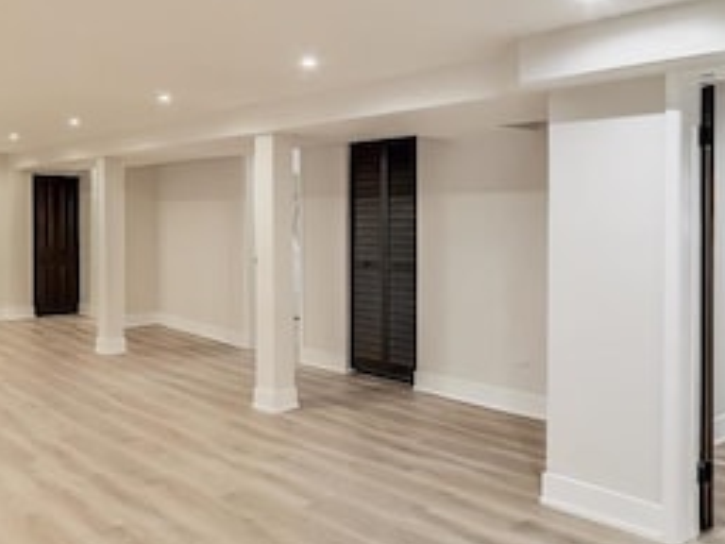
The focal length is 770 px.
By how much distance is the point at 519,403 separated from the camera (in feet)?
19.8

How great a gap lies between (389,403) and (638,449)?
2.86 metres

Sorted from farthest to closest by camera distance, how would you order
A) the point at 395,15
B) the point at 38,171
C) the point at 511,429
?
the point at 38,171 → the point at 511,429 → the point at 395,15

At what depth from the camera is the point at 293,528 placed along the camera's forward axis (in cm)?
391

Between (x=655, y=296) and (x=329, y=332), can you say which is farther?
(x=329, y=332)

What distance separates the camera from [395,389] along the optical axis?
6.91 meters

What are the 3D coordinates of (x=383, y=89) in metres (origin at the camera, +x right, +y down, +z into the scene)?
(0.15, -1.22, 4.99)

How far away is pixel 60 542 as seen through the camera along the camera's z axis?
149 inches

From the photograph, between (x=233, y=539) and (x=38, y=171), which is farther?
(x=38, y=171)

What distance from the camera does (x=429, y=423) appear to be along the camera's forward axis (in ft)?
19.0

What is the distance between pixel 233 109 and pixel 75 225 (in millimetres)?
6300

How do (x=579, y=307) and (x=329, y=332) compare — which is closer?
(x=579, y=307)

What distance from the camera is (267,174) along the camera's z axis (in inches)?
248

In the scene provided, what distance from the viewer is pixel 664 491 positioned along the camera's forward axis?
3679 mm

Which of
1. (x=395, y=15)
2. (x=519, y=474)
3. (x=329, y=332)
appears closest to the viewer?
(x=395, y=15)

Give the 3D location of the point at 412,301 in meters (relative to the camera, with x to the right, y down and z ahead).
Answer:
(0.45, 0.25, 6.90)

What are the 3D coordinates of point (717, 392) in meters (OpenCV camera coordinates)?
(2.42, 0.80, 5.18)

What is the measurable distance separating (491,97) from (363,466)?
7.77 feet

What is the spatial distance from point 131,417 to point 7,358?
3.22 metres

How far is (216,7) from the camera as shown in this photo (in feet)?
11.0

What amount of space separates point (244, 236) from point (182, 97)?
3.26 m

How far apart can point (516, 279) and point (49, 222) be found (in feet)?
26.3

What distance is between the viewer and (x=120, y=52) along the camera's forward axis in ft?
14.1
